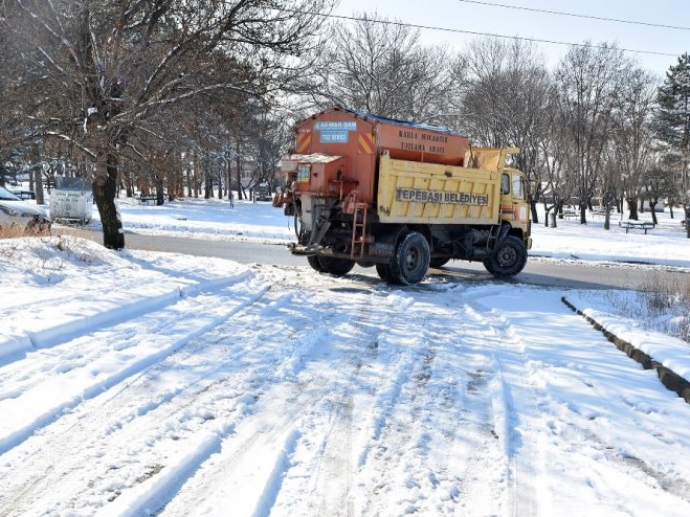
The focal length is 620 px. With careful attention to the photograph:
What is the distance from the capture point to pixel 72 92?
11.5 m

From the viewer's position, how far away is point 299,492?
3571 millimetres

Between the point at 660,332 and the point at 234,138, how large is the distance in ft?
33.4

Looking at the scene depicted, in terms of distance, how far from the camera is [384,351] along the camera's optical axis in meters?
7.16

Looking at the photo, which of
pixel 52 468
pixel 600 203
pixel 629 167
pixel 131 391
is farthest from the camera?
pixel 600 203

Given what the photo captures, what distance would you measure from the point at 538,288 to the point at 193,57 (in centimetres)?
875

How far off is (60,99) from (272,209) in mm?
38582

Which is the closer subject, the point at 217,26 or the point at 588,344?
the point at 588,344

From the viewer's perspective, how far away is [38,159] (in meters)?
15.3

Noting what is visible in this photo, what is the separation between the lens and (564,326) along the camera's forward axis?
8.97 meters

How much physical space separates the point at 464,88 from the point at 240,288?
31896 millimetres

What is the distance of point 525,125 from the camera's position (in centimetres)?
3663

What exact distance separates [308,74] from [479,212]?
5144 millimetres

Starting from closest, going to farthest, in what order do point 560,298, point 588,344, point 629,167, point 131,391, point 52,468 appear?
point 52,468 → point 131,391 → point 588,344 → point 560,298 → point 629,167

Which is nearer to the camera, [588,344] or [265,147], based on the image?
[588,344]

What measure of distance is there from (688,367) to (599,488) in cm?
289

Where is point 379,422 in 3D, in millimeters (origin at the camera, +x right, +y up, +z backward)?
(267, -1262, -4777)

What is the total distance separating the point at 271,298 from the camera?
10.4m

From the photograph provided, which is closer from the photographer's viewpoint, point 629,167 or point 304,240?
point 304,240

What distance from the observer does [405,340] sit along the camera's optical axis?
25.4 ft

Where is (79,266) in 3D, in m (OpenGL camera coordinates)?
(-4.62, -0.14, -10.89)

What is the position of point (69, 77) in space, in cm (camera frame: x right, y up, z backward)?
(-492, 323, -1122)

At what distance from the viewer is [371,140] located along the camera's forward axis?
491 inches
